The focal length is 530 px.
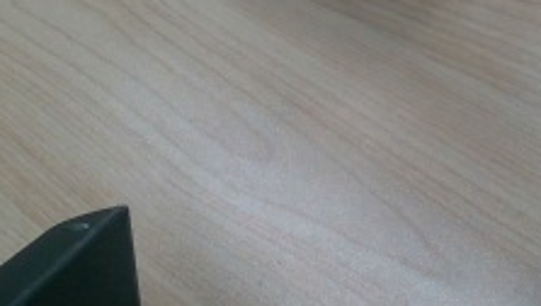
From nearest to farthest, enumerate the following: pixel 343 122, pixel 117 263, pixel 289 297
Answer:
pixel 117 263 < pixel 289 297 < pixel 343 122

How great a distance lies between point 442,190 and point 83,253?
0.343 feet

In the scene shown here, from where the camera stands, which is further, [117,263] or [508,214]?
[508,214]

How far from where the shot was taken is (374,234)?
14.6 cm

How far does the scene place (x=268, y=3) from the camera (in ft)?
0.682

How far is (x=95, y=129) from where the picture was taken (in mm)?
182

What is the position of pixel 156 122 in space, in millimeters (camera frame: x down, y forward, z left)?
(-10, 181, 37)

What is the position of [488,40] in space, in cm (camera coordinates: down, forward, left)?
(-4.0, 18.2, -7.8)

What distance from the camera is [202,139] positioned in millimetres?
174

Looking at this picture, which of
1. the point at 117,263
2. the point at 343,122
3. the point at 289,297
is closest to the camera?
the point at 117,263

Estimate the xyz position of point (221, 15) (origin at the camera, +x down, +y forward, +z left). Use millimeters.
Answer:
(-51, 207, 17)

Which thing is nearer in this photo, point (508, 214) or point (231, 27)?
point (508, 214)

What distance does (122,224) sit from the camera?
0.095 m

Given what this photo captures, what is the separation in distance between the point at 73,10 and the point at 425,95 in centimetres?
14.0

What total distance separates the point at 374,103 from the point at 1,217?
0.120 meters

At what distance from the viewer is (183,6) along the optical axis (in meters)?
0.212

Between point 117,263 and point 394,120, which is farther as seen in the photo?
point 394,120

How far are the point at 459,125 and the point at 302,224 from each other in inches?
2.37

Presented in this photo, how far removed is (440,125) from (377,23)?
51mm

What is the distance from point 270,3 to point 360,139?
0.239 ft

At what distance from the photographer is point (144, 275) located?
0.489 feet

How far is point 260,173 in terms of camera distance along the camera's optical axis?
6.42 inches

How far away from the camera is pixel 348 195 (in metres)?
0.154
